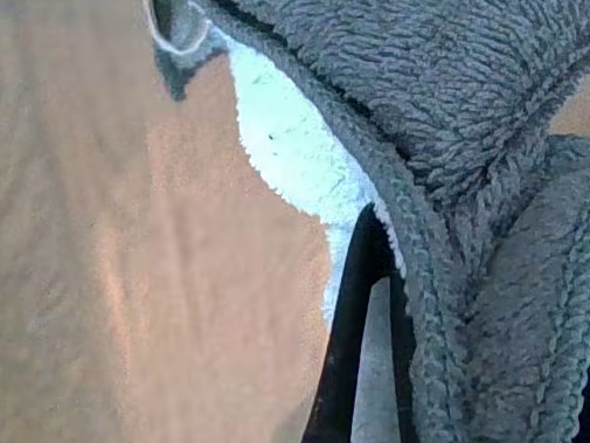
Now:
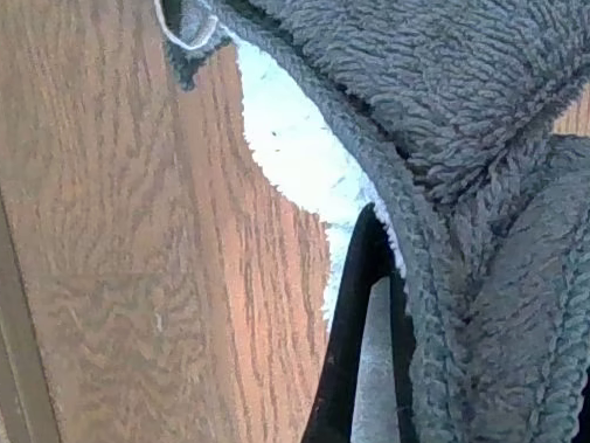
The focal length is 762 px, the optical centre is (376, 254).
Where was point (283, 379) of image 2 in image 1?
[168, 372]
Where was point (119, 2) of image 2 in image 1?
out of view
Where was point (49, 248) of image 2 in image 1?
out of view
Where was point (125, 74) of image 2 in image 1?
out of view
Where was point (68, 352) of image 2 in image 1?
out of view
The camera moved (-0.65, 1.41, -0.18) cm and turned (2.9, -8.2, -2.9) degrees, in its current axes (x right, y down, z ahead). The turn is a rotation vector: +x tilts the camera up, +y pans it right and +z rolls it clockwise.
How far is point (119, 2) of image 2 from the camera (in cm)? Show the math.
Match in image 1: out of view, so can't triangulate
Depth ≈ 43.3 cm
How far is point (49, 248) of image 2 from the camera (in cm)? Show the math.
Match in image 1: out of view, so can't triangulate
Depth ≈ 50.0 cm
